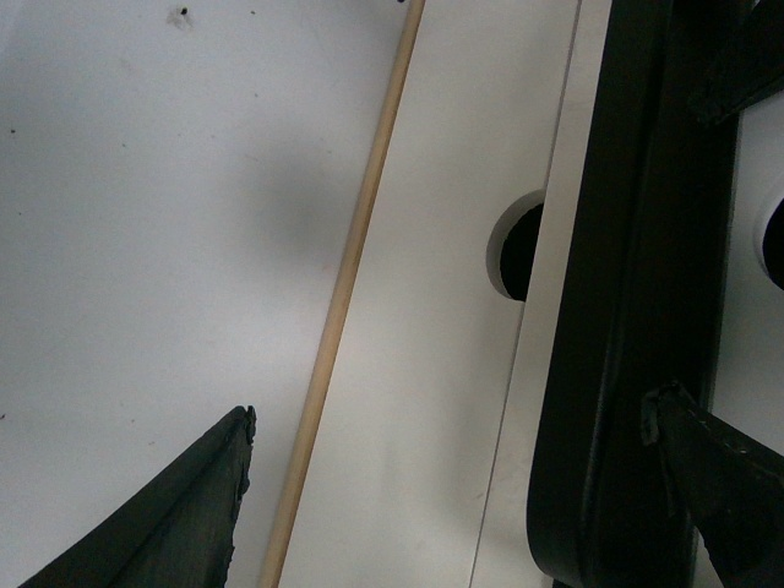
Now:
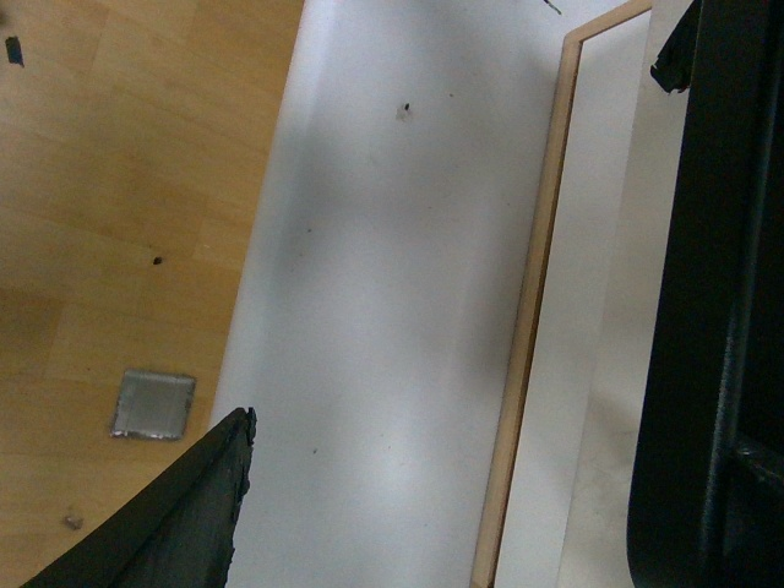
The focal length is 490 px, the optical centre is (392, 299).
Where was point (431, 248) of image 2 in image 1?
[212, 185]
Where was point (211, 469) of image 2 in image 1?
on the gripper
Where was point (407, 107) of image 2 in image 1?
[184, 12]
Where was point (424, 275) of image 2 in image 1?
[199, 216]
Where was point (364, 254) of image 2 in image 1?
[105, 178]
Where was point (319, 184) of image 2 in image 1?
[34, 79]
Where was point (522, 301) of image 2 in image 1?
[342, 265]
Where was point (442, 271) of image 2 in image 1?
[228, 215]
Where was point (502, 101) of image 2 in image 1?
[326, 33]
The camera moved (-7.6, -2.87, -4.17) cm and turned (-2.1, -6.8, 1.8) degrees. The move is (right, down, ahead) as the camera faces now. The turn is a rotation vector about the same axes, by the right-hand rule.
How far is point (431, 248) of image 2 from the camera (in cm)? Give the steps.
In image 1: (212, 185)
Lens distortion: small
With the camera's turn undone = (212, 185) rotated by (2.1, 6.8, -1.8) degrees = (271, 175)
Shift in x = 271 - 431 = -160 px
Pixels from centre = 271 - 392 = -121 px
Depth = (focal length · move right - pixels from centre · move ahead) / shift = (490 · (-7.6) - (-121) · (-4.17)) / (-160) = (-3724 - 504.57) / (-160) = -4228.57 / (-160) = 26.4 cm
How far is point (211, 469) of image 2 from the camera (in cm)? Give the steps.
In image 1: it moves with the camera, so can't triangulate
Depth ≈ 8.1 cm
